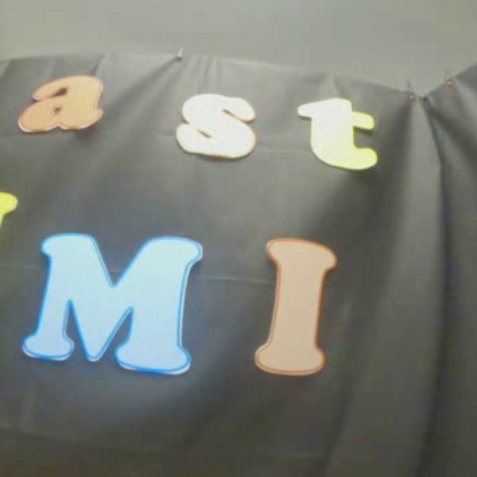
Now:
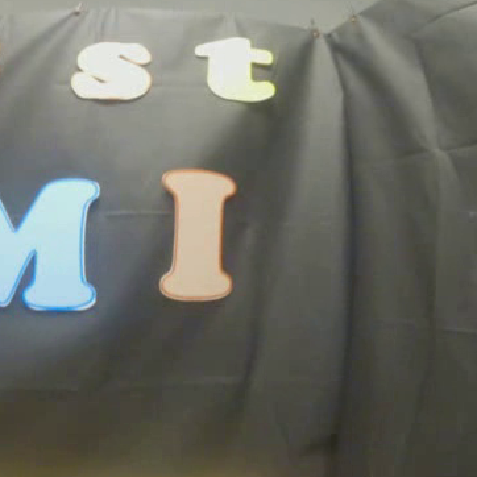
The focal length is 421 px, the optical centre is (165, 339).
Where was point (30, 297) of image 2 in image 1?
[123, 355]
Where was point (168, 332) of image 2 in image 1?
[256, 404]
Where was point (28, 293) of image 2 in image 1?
[120, 350]
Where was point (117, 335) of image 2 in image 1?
[206, 402]
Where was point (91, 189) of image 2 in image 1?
[194, 250]
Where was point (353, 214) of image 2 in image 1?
[448, 292]
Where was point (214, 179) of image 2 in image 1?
[316, 251]
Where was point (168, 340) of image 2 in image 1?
[255, 411]
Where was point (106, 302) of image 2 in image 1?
[198, 368]
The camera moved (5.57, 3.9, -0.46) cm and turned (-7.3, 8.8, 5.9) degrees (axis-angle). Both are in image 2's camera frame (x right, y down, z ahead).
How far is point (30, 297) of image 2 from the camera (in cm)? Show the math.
Same point in image 1: (123, 355)
Lens distortion: too large to triangulate
Estimated depth ≈ 76.2 cm
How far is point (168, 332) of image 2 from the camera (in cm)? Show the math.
Same point in image 1: (256, 404)
Lens distortion: too large to triangulate
Estimated depth ≈ 79.8 cm
